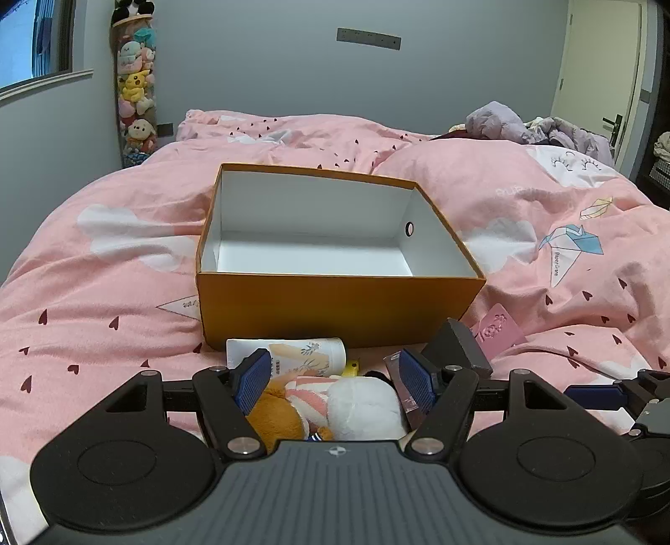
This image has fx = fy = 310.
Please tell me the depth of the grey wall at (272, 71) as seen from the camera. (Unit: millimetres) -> 1591 millimetres.
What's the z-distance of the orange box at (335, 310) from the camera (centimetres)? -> 28.5 centimetres.
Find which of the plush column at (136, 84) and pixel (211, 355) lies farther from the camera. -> The plush column at (136, 84).
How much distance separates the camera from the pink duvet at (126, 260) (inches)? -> 10.6 inches.
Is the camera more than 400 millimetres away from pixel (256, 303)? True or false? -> False.
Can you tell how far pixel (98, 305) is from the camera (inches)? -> 8.4 inches.
